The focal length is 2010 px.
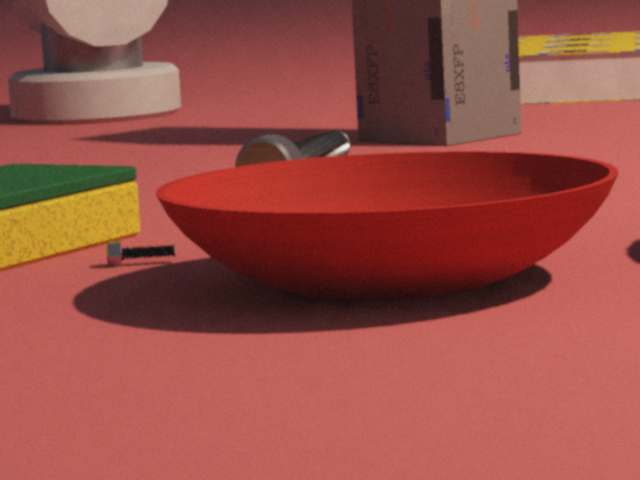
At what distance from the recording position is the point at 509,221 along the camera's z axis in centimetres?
65.5

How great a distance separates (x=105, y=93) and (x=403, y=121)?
1.007 ft

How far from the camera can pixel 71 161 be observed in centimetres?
117.9

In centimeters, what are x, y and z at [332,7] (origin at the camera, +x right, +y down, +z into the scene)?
(2.0, -37.6, 325.0)

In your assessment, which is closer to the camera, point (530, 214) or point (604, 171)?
point (530, 214)

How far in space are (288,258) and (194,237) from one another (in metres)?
0.045

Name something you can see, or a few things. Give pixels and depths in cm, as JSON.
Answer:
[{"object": "bowl", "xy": [388, 238], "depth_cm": 64.8}]

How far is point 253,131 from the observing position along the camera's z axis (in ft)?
4.269

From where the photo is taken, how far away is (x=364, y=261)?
2.156 feet

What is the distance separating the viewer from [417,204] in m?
0.791

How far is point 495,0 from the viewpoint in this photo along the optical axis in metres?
1.176

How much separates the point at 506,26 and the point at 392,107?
8.3 cm

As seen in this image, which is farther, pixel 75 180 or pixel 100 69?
pixel 100 69

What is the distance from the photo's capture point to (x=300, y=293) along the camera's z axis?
27.57 inches

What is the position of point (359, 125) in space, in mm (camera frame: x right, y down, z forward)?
(24, -69, 1203)

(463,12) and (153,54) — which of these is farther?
(153,54)

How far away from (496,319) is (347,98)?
2.872ft

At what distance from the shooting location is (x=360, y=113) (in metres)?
1.201
